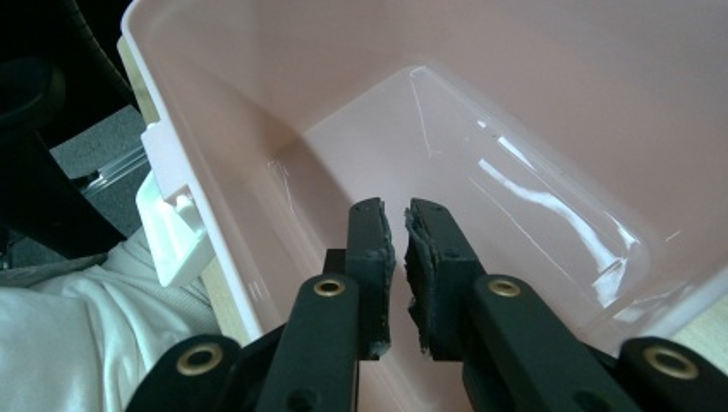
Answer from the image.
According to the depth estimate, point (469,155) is 9 inches from the camera.
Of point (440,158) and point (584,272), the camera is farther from point (440,158).
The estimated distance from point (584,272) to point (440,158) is 4 inches.
